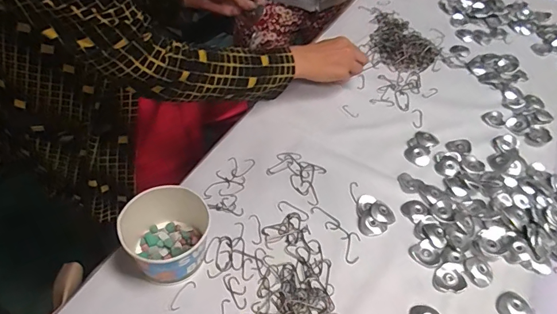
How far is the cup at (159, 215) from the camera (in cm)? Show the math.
Edge pixels: (163, 185), (163, 283)
True span ≈ 11.1 cm
Apparent span = 283 − 185 = 98 px
Focal length ≈ 410 px
Depth = focal length × true span ÷ apparent span = 410 × 11.1 ÷ 98 = 46.4 cm
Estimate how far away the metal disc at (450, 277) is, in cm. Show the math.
Edge pixels: (432, 283), (467, 283)
True span ≈ 4.2 cm
Apparent span = 467 − 432 = 35 px
Depth = focal length × true span ÷ apparent span = 410 × 4.2 ÷ 35 = 49.2 cm
